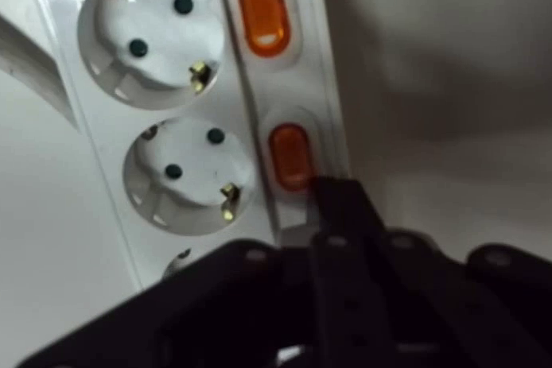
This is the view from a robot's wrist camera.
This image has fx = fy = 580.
### Would you mind estimating how wide the orange switch is? Report lengths in mm.
12 millimeters

### Compute the depth of the orange switch in camera coordinates. Report lengths in mm.
170 millimeters

